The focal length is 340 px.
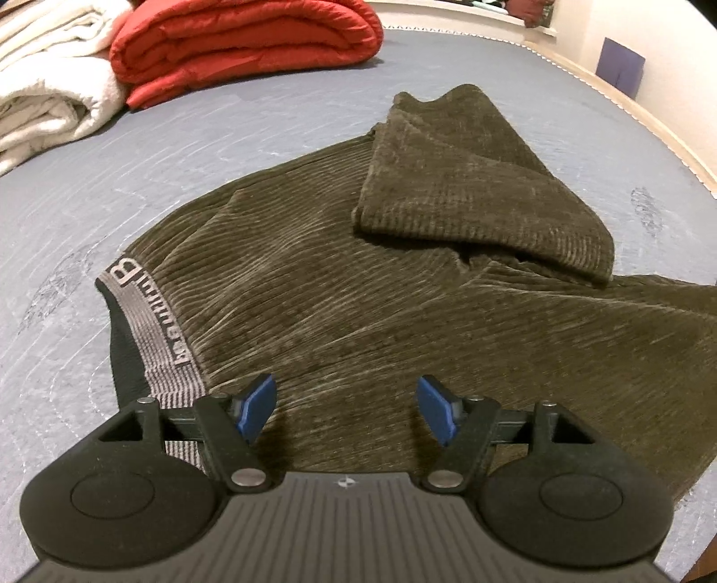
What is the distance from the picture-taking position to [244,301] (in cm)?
22.3

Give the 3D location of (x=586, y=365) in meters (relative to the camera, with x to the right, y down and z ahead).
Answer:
(0.175, 0.048, 0.199)

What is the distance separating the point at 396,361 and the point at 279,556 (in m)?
0.167

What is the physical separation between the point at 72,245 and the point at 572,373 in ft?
1.694

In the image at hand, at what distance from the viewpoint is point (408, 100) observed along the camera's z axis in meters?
0.434

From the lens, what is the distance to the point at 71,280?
26.3cm

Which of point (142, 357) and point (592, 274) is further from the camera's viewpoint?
point (592, 274)

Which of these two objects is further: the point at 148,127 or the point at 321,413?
the point at 148,127

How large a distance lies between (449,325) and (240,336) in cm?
13.8

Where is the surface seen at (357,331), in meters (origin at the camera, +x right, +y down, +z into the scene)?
(0.005, 0.020, 0.214)

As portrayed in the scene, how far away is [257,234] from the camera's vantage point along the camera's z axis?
0.275 meters

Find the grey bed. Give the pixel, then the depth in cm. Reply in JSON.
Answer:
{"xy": [251, 121], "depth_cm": 43.8}

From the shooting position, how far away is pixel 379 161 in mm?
302

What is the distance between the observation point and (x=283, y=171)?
33.0cm

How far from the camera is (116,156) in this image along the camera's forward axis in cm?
41.4

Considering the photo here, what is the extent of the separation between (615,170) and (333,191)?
19.68 inches

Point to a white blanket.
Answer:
[49, 85]

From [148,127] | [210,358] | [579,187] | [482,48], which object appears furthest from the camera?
[482,48]

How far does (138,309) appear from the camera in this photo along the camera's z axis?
210mm

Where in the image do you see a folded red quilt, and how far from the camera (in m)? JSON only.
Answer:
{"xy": [242, 45], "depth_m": 0.494}
